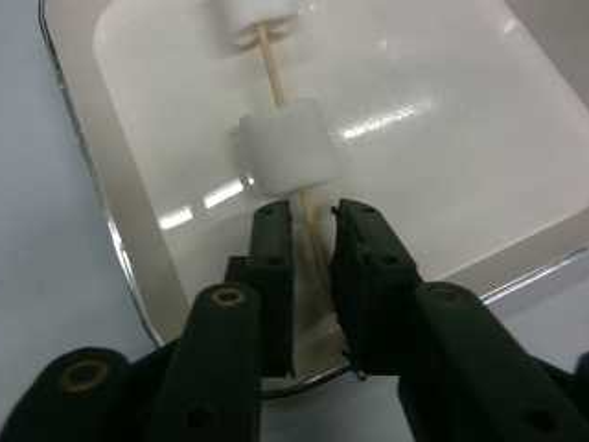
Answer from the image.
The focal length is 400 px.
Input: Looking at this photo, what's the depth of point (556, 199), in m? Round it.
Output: 0.12 m
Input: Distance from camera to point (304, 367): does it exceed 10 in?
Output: no
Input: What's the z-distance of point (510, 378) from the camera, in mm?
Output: 51 mm
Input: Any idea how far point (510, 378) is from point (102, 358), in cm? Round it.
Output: 6 cm
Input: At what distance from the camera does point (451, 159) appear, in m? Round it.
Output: 0.12 m
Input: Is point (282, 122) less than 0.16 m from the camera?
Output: yes
